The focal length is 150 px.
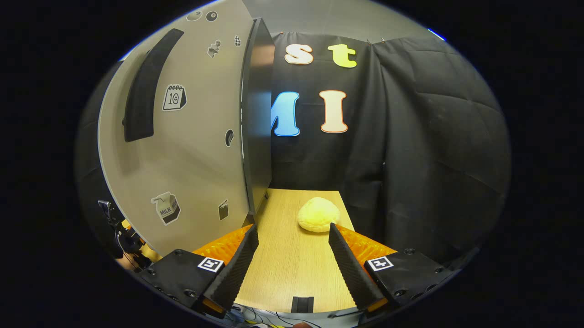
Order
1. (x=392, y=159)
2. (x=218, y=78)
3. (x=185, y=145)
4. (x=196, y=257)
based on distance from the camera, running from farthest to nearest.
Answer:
1. (x=392, y=159)
2. (x=218, y=78)
3. (x=185, y=145)
4. (x=196, y=257)

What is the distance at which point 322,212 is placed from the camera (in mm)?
481

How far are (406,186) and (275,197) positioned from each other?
739 mm

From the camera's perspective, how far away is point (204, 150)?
0.710 feet

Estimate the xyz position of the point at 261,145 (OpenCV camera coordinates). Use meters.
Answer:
(-0.114, -0.093, 0.517)

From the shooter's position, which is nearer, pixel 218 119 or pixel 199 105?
pixel 199 105

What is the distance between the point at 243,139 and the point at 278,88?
57.6 cm

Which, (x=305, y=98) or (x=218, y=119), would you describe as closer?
(x=218, y=119)

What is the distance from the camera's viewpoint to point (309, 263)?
1.071ft

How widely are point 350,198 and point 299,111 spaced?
0.72 m

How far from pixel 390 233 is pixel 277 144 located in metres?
0.96

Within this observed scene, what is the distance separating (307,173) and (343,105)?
525 mm

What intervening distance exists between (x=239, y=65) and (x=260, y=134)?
0.916ft

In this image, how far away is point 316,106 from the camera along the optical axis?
771 mm

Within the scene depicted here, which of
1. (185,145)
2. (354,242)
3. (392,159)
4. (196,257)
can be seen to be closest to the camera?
(196,257)

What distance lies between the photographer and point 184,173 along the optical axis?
0.554 feet

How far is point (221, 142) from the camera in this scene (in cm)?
26.9

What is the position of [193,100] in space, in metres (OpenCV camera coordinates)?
(-0.151, -0.114, 0.159)

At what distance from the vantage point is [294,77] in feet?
2.35

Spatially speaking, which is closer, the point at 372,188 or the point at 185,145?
the point at 185,145

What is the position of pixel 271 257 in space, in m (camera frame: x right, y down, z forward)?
(-0.064, 0.301, 0.350)

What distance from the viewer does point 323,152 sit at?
846 millimetres

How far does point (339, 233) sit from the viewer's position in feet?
0.37
